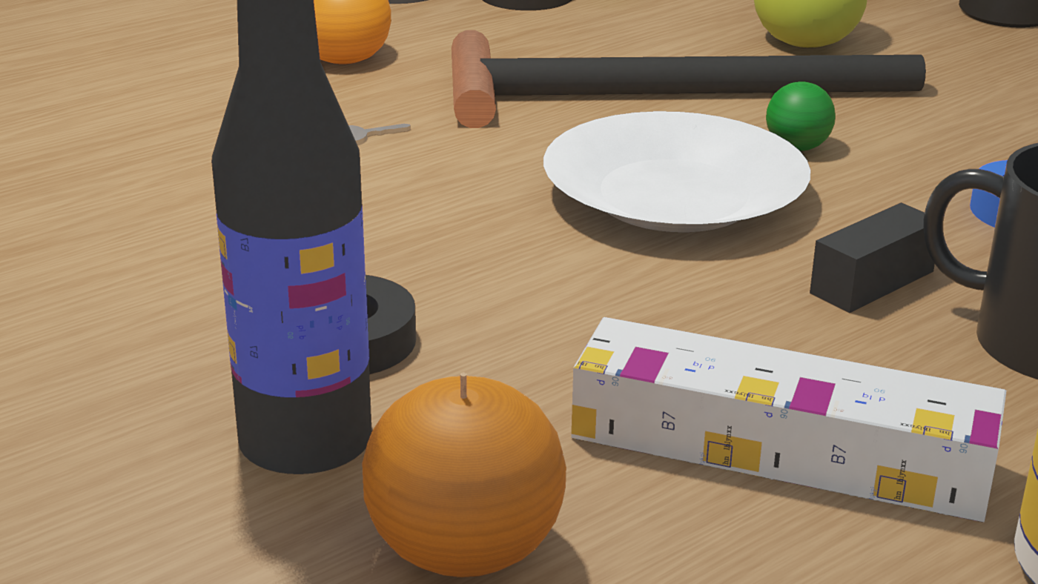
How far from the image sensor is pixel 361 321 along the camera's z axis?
2.179 feet

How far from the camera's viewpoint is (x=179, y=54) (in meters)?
1.11

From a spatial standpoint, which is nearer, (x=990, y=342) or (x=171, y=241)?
(x=990, y=342)

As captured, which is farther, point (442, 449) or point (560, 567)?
point (560, 567)

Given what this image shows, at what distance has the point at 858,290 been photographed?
0.80 meters

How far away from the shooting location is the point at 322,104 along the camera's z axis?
614mm

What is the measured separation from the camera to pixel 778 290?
2.706ft

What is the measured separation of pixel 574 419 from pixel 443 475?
132 millimetres

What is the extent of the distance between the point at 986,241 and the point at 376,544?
1.378ft

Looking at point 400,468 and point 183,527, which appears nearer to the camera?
point 400,468

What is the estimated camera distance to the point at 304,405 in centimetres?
66.1

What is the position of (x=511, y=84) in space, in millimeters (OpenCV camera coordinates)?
(-5, -138, 1038)

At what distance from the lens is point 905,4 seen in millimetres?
1224

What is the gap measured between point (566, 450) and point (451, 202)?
0.839 feet

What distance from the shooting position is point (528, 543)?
59.6 centimetres

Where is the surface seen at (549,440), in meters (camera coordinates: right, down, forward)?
(0.012, 0.057, 0.601)

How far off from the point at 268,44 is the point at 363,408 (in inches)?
6.78

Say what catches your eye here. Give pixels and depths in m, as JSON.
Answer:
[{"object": "mug", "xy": [1008, 258], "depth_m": 0.743}, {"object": "plate", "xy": [676, 170], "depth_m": 0.944}]
